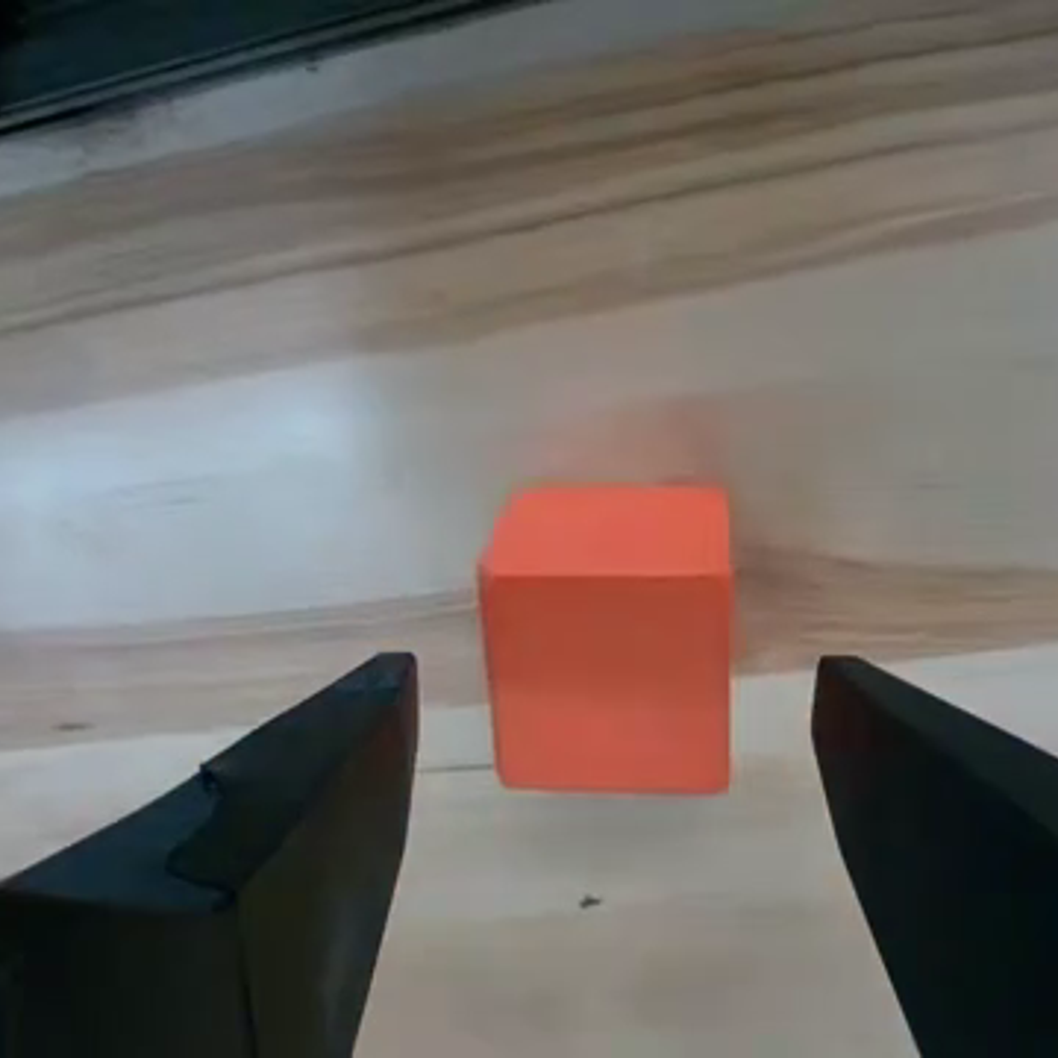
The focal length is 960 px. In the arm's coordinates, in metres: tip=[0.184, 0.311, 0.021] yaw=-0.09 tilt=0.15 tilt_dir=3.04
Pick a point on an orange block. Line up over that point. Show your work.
Orange block: at (603, 577)
Where the gripper would land: (639, 678)
Error right in the image ≈ -0.004 m
Error up in the image ≈ 0.014 m
Image right, in the arm's axes = (cos(yaw), sin(yaw)) = (cos(-0.09), sin(-0.09)) = (0.996, -0.090)
Image up, in the arm's axes = (-sin(yaw), cos(yaw)) = (0.090, 0.996)
Move = error right × image right + error up × image up = -0.004 × (0.996, -0.090) + 0.014 × (0.090, 0.996) = (-0.003, 0.014) m
Target = tip + move = (0.184, 0.311) + (-0.003, 0.014) = (0.181, 0.325) m
Distance to move = √((-0.003)² + 0.014²) = 0.014 m
Lined up already (within 0.02 m)? 0.014 < 0.02, so yes
